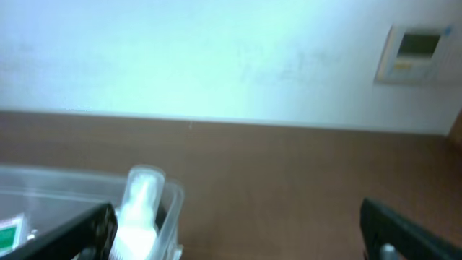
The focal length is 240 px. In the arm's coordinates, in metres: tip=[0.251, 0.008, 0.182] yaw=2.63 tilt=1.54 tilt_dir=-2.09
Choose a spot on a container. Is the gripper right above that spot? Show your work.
Container: at (50, 193)
Spot straight below the gripper: below the picture
Error right in the picture ≈ -0.201 m
Error up in the picture ≈ 0.135 m
Picture right, in the arm's axes = (cos(yaw), sin(yaw)) = (cos(2.63), sin(2.63)) = (-0.872, 0.490)
Picture up, in the arm's axes = (-sin(yaw), cos(yaw)) = (-0.490, -0.872)
Move = error right × picture right + error up × picture up = -0.201 × (-0.872, 0.490) + 0.135 × (-0.490, -0.872) = (0.109, -0.216) m
Target = tip + move = (0.251, 0.008) + (0.109, -0.216) = (0.360, -0.208) m
Distance to move = √(0.109² + (-0.216)²) = 0.242 m
Lined up (within 0.02 m)? 0.242 ≥ 0.02, so no
